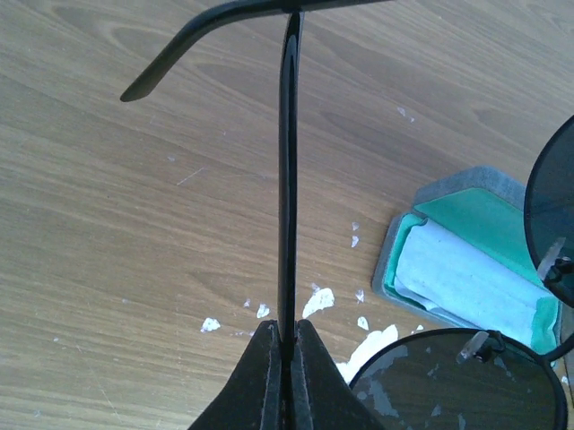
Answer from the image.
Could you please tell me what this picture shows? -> It shows a pair of dark-lensed glasses with thin black arms close to the camera, above a brown wood-grain surface with an open grey case lined in green.
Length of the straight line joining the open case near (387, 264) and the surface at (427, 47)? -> 0.213 meters.
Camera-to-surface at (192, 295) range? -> 0.216 meters.
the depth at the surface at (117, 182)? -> 0.216 meters.
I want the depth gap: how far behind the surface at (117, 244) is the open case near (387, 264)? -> 0.043 meters.
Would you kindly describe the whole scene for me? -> A brown wood-grain surface with scattered pale, worn patches fills most of the view. On the right is an open grey case with a green lining and a folded light blue cloth inside. Black glasses with dark lenses are in the foreground, and the dark tips of a gripper appear at the bottom edge.
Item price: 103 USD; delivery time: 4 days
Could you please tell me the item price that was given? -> 103 USD
